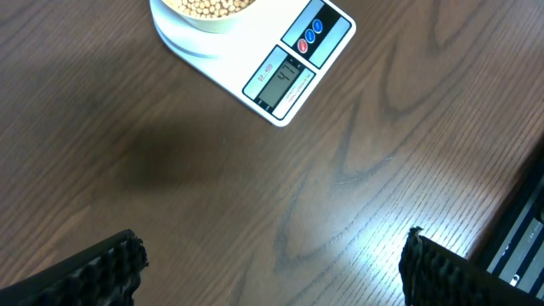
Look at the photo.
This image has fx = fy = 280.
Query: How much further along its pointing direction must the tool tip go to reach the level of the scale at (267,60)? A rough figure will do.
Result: 25 centimeters
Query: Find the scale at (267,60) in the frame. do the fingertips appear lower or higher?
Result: Lower
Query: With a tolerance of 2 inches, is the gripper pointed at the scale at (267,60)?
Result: Yes
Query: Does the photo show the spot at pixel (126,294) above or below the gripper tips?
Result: Below
